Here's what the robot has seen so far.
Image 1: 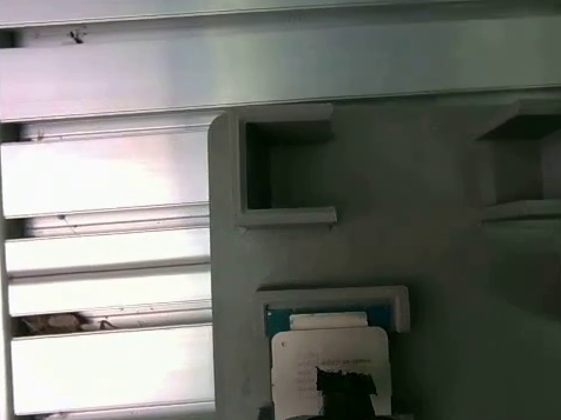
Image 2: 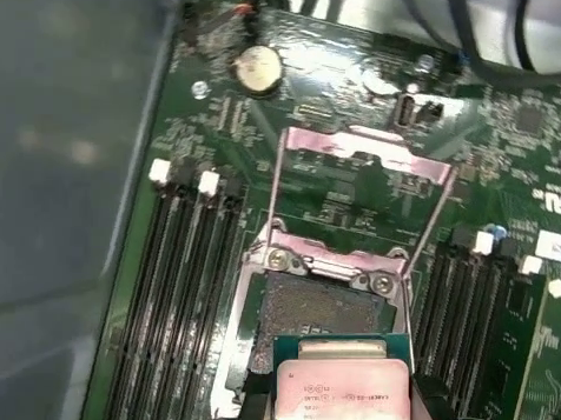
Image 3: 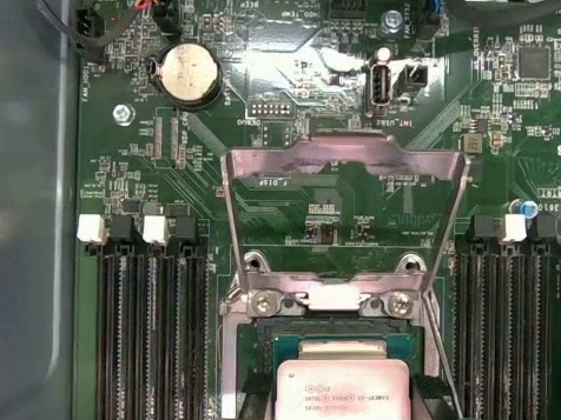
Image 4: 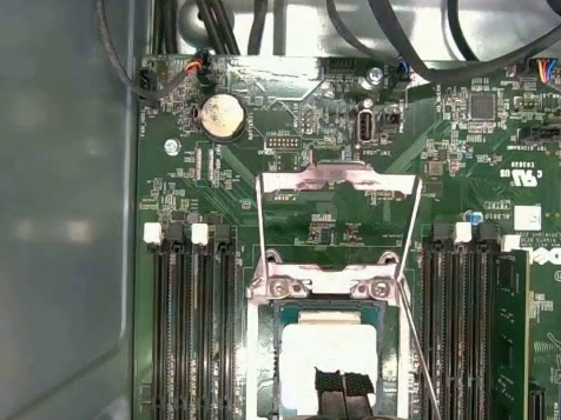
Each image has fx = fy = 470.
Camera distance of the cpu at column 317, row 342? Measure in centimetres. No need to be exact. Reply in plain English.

From the viewpoint of this photo, the cpu at column 317, row 342 is 21cm away.

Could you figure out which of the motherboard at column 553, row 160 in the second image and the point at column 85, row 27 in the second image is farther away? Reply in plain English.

Given the motherboard at column 553, row 160 in the second image and the point at column 85, row 27 in the second image, the farther one from the lens is the motherboard at column 553, row 160 in the second image.

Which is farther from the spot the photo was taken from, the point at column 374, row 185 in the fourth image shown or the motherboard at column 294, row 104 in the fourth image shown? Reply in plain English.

Comparing the point at column 374, row 185 in the fourth image shown with the motherboard at column 294, row 104 in the fourth image shown, the object at greater depth is the motherboard at column 294, row 104 in the fourth image shown.

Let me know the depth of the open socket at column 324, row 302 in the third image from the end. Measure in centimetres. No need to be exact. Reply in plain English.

The estimated depth of the open socket at column 324, row 302 in the third image from the end from the camera is 20cm.

